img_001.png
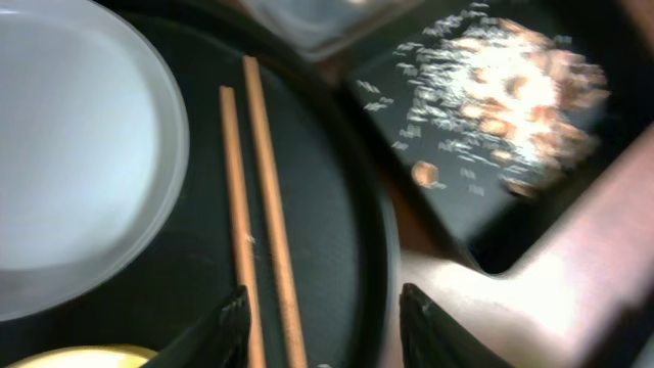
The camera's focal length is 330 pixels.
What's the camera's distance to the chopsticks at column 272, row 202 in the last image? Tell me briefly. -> The depth is 8.8 inches.
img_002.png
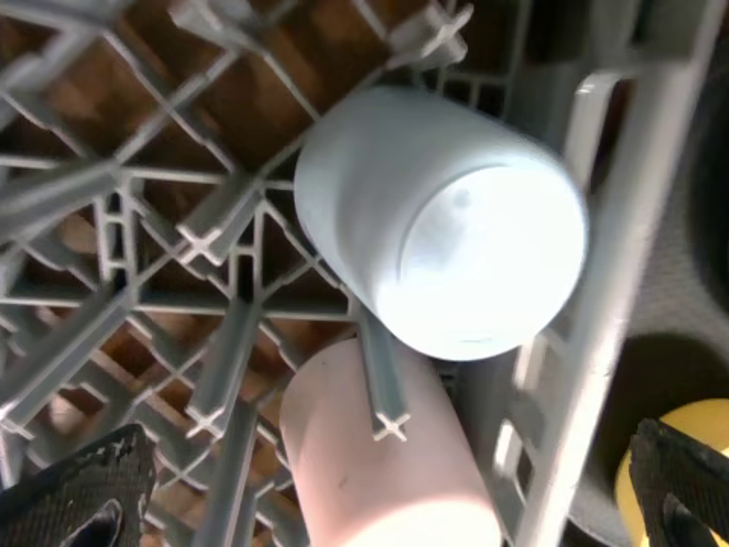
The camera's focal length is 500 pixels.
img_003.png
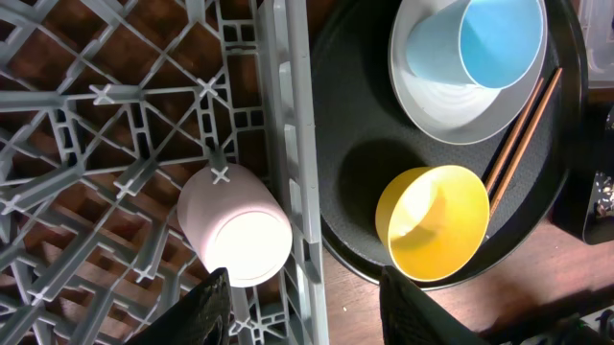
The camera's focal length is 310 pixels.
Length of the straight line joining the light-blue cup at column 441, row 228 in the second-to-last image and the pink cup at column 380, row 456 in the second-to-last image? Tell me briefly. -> I'd say 3.2 inches.
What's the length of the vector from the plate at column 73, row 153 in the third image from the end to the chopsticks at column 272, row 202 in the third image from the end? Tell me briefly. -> Around 4.9 inches.
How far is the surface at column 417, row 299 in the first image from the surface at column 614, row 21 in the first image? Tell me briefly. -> Around 14.6 inches.
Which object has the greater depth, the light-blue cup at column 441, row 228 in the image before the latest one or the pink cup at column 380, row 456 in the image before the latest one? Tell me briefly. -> Looks like the pink cup.
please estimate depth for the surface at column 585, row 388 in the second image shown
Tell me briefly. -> It's roughly 5.4 inches from the lens.
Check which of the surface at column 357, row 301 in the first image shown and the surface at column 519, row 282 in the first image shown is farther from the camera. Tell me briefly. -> The surface at column 519, row 282 in the first image shown is farther.
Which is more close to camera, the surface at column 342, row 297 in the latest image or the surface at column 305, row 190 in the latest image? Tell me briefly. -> Should be the surface at column 305, row 190 in the latest image.
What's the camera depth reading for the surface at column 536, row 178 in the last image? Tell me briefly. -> About 15.6 inches.
